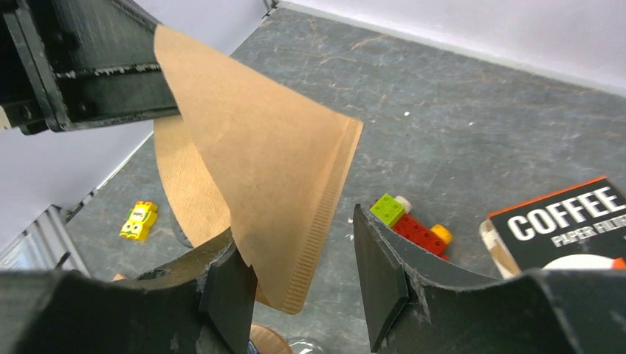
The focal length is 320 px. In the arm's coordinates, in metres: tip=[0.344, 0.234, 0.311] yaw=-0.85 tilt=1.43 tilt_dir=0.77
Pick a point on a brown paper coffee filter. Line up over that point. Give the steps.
Brown paper coffee filter: at (274, 143)
Where the gripper would land: (308, 213)
Offset right in the image ≈ -0.006 m
Offset up in the image ≈ 0.021 m
Image right, in the arm's axes = (cos(yaw), sin(yaw)) = (cos(-0.85), sin(-0.85)) = (0.660, -0.751)
Image up, in the arm's axes = (-sin(yaw), cos(yaw)) = (0.751, 0.660)
Move = offset right × image right + offset up × image up = -0.006 × (0.660, -0.751) + 0.021 × (0.751, 0.660) = (0.012, 0.018) m
New position = tip + move = (0.344, 0.234) + (0.012, 0.018) = (0.356, 0.252) m
Length of the move = √(0.012² + 0.018²) = 0.022 m
Lined up already (within 0.02 m)? 0.022 ≥ 0.02, so no
